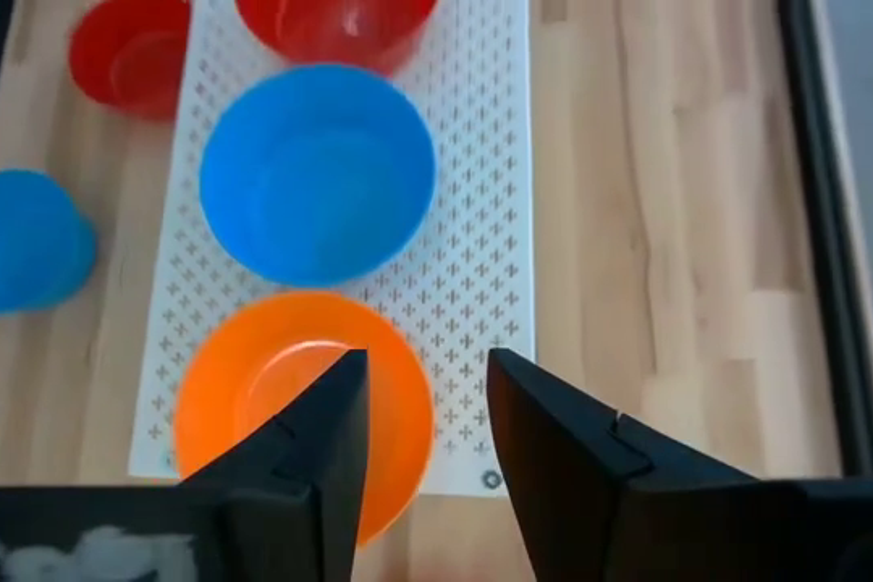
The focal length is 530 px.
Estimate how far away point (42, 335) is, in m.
0.44
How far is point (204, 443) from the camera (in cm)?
25.0
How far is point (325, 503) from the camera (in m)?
0.06
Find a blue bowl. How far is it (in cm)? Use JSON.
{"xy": [319, 159], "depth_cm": 30.1}
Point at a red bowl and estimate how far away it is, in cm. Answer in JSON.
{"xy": [362, 33], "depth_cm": 33.1}
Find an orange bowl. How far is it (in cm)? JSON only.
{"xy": [280, 341], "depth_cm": 26.5}
